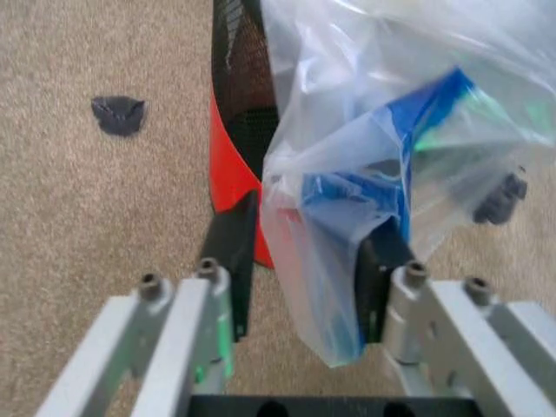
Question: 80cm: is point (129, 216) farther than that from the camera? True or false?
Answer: False.

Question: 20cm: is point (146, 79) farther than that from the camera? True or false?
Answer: True.

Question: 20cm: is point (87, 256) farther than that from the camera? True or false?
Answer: True.

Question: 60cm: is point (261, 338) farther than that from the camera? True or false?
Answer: False.

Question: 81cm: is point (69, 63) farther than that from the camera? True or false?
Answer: False.

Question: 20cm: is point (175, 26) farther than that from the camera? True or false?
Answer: True.

